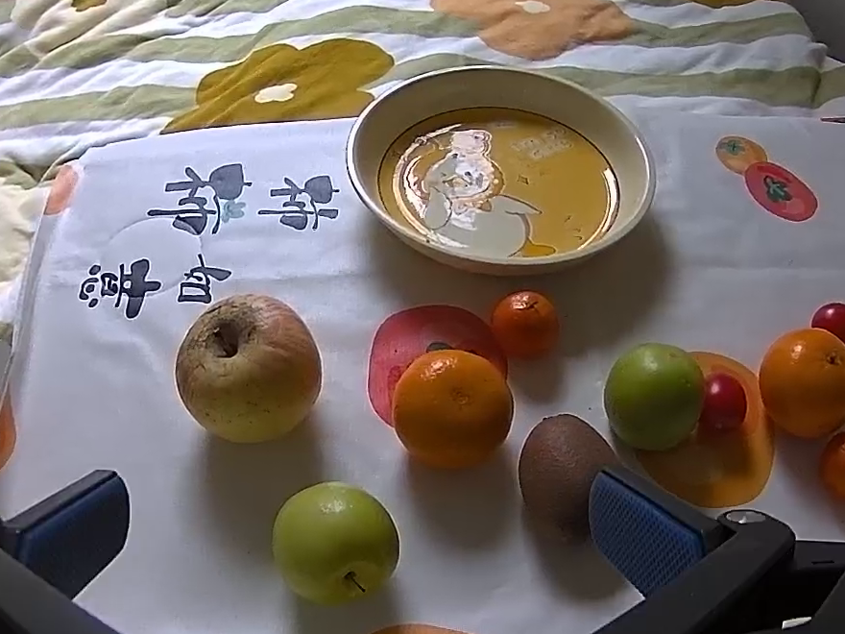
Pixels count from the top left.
Question: Moving the large yellowish apple near 248,366 only sideways to close the gap with the cherry tomato near 723,402, does it go left or right? Answer in JSON.
Answer: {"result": "right"}

Question: If this image were projected onto a thin screen and watched from in front of the screen, would the small green apple near 334,542 appear to the right or left of the brown kiwi? Answer in JSON.
Answer: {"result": "left"}

Question: Coming at the large yellowish apple near 248,366 from the same side as the brown kiwi: is that the left or right in the camera image? Answer in JSON.
Answer: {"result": "right"}

